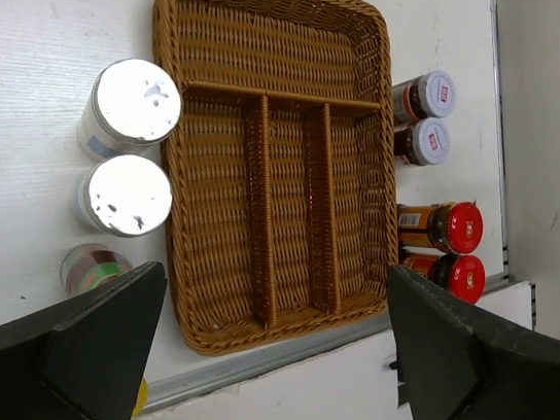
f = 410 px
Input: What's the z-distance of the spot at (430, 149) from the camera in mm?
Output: Depth: 522 millimeters.
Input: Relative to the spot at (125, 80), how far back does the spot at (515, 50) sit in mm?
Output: Just about 536 millimeters.
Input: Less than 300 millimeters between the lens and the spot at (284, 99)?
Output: no
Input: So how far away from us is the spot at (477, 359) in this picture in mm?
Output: I'd say 75 millimeters.
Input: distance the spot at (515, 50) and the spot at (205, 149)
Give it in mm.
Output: Straight line: 710 millimeters.
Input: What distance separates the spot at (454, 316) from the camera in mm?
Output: Around 91 millimeters.
